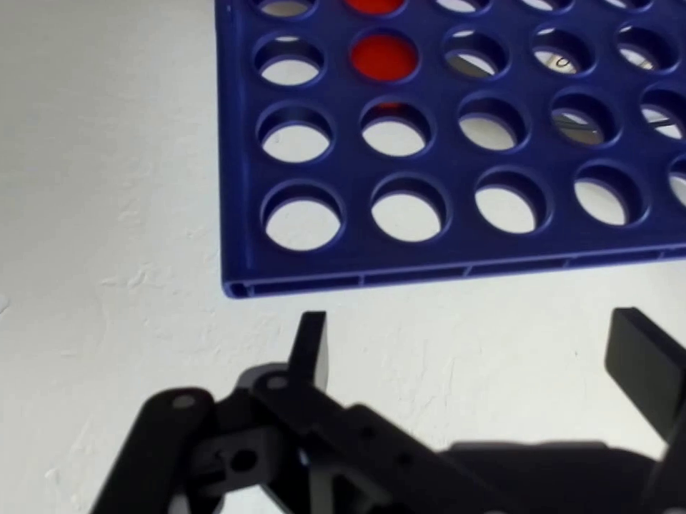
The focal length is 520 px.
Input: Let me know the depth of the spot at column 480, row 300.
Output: 438 mm
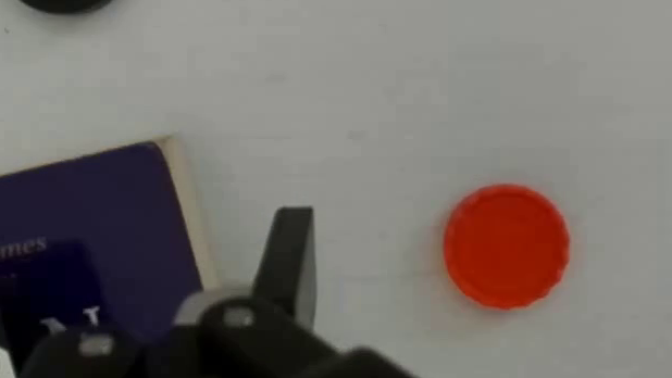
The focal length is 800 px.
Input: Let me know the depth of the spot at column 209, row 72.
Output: 202 mm
